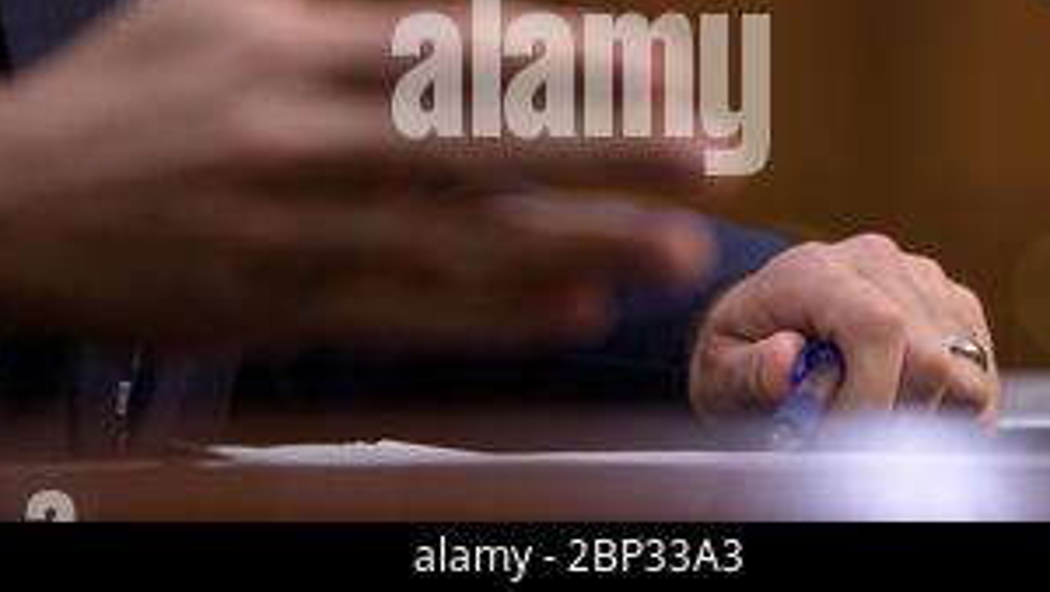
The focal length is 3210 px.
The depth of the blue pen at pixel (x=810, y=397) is 100.1 centimetres.
